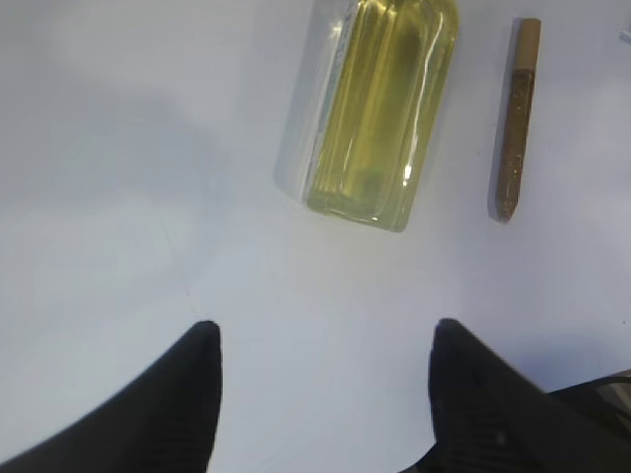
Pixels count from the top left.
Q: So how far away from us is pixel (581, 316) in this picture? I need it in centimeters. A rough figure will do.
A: 36 centimeters.
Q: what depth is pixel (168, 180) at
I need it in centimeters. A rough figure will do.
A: 32 centimeters.
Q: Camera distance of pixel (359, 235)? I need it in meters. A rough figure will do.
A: 0.34 meters.
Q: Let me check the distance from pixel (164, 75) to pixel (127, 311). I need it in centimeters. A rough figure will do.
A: 15 centimeters.
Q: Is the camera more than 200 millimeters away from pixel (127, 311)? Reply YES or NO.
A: YES.
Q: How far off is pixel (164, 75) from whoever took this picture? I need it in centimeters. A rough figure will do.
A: 32 centimeters.
